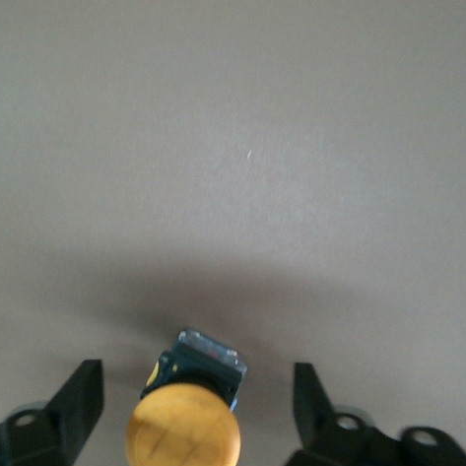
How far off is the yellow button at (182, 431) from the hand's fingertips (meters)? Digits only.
0.041
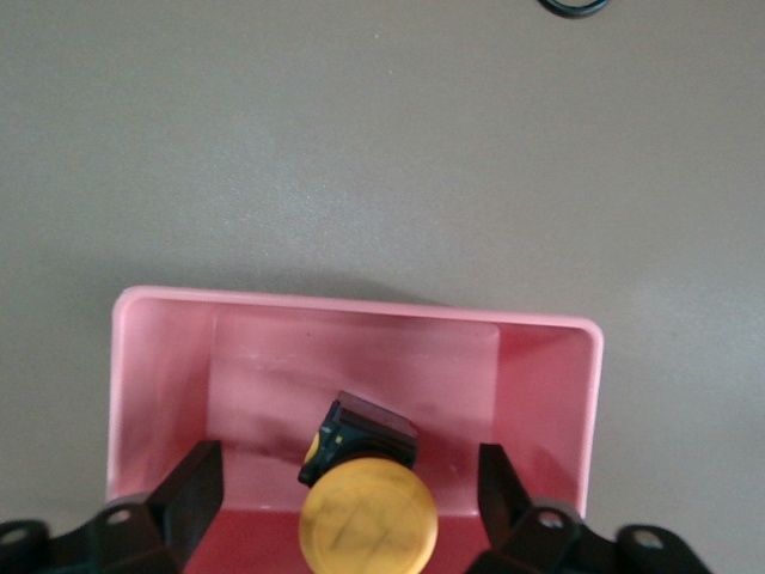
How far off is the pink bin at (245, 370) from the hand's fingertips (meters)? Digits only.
0.066
